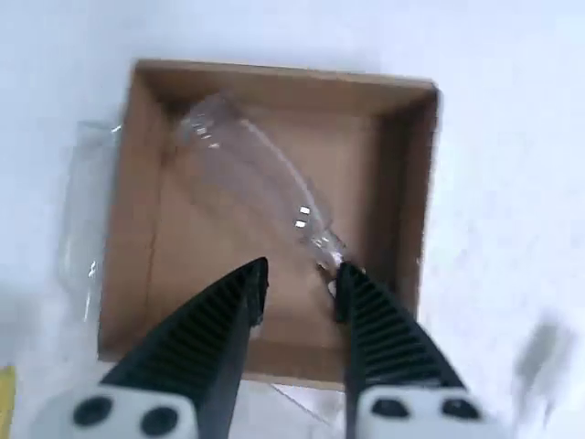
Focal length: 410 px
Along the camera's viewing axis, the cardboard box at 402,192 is 24.6cm out.
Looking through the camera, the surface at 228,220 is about 25.7cm away.
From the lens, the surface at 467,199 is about 24.3cm away.
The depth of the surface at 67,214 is 26.6cm.
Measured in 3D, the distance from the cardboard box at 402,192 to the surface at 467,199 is 3.8cm.
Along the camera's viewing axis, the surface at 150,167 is 24.7cm out.
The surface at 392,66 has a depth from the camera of 25.1cm.
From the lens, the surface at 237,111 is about 25.6cm away.
